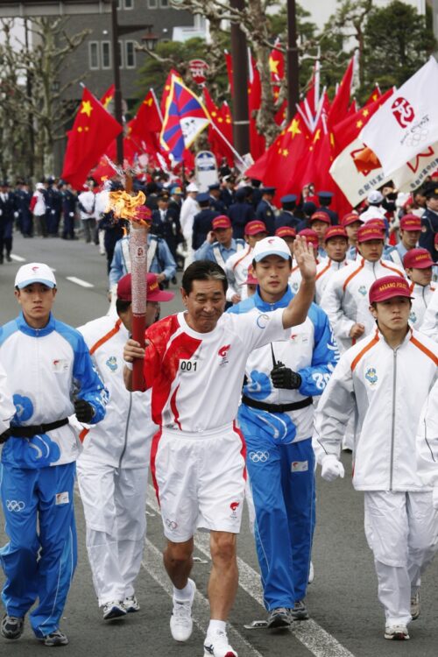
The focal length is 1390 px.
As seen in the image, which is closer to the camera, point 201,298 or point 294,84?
point 201,298

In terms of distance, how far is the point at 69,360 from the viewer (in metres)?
6.80

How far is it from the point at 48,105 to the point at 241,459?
56.9 m

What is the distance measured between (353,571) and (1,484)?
224cm

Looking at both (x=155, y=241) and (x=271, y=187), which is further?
(x=271, y=187)

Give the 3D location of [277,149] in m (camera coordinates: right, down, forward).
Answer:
(0.90, -2.78, 21.53)

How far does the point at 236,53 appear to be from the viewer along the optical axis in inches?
1120

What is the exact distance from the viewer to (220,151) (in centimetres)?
3806

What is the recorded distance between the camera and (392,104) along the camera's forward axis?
52.3 feet

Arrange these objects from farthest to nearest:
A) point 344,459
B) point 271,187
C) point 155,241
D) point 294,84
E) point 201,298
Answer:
point 294,84 → point 271,187 → point 155,241 → point 344,459 → point 201,298

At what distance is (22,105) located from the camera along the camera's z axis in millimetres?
72750

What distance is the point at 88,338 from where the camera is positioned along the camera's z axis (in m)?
7.25

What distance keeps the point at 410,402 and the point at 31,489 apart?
74.2 inches

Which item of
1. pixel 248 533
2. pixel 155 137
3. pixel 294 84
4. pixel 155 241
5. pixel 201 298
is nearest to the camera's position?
pixel 201 298

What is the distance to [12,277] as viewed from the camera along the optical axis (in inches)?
1107

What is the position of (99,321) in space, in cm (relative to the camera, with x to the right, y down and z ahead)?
(-63, -3, 729)

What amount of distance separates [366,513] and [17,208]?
37765mm

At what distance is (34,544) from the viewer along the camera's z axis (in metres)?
6.74

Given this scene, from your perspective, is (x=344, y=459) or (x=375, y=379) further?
(x=344, y=459)

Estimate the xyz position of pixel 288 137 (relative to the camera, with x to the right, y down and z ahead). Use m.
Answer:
(1.07, -2.95, 21.39)

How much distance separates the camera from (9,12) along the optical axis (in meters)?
27.3

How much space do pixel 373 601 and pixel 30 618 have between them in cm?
182

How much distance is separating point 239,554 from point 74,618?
1.48 metres
